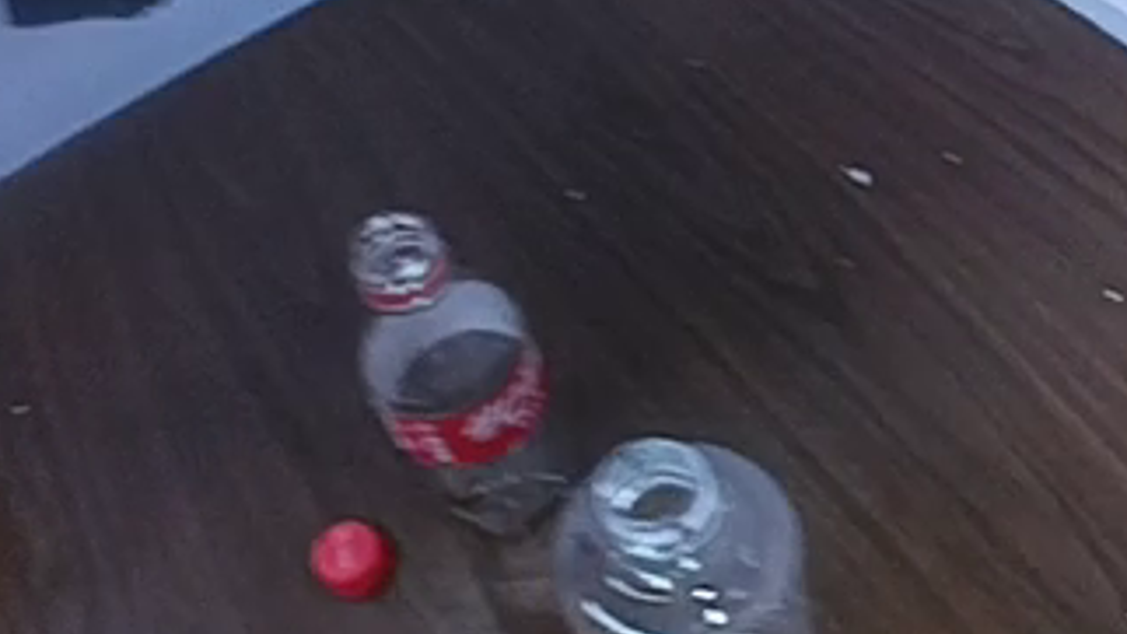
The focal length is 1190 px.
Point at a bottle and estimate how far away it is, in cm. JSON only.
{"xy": [680, 537], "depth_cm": 28.2}
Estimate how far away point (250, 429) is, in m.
0.52
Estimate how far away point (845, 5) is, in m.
0.67
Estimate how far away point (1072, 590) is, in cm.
42.1
